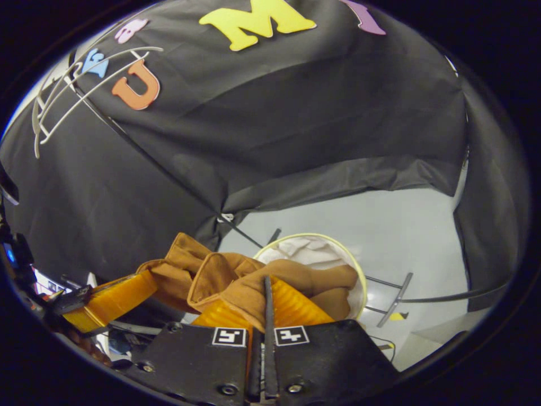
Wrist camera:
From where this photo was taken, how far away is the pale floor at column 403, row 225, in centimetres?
77.3 cm
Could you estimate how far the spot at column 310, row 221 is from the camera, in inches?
45.2 in
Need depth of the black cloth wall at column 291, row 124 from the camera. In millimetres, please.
778 mm
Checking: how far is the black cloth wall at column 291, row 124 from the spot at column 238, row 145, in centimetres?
30.7 cm
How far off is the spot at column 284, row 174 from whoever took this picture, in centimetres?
110.2 cm
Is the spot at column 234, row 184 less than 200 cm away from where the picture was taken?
yes
